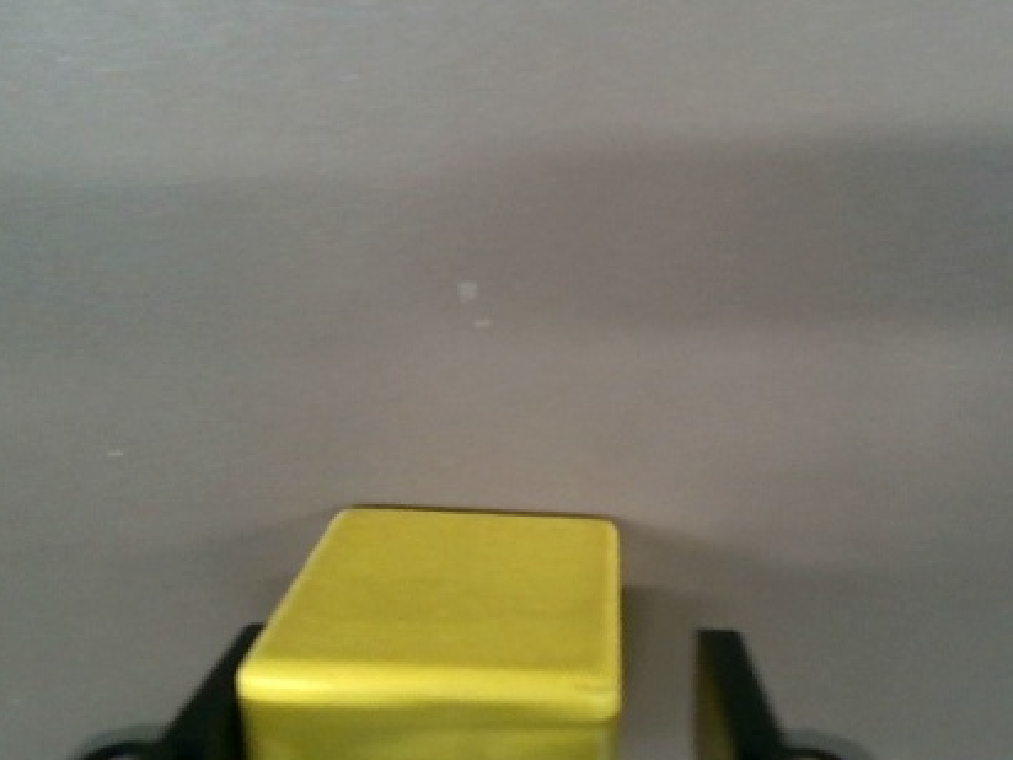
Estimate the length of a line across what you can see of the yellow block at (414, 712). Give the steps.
Real size ≈ 4.8 cm
Endpoints: (244, 712), (618, 712)
Size in the image = 618 − 244 = 374 px
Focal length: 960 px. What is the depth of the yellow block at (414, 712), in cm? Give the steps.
Distance from the camera = focal length × real size / size in the image = 960 × 4.8 / 374 = 12.3 cm
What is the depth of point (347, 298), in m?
0.16
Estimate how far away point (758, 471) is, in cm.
16.6
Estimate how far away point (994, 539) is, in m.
0.17
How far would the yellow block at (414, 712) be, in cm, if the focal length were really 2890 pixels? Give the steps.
Distance from the camera = focal length × real size / size in the image = 2890 × 4.8 / 374 = 37.1 cm
